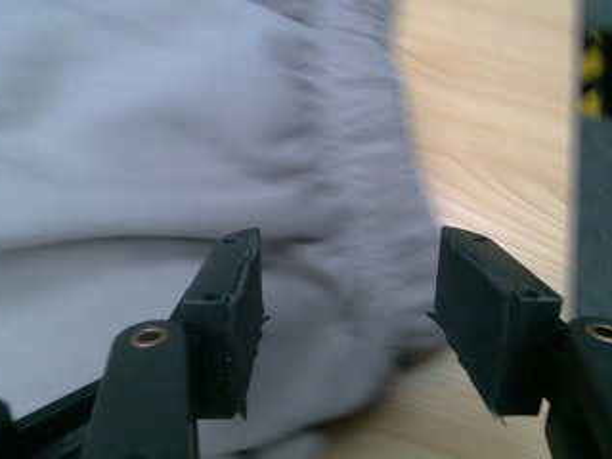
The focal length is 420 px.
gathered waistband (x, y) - (360, 152)
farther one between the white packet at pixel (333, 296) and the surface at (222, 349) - not in the image
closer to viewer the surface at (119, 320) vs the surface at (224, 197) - the surface at (119, 320)
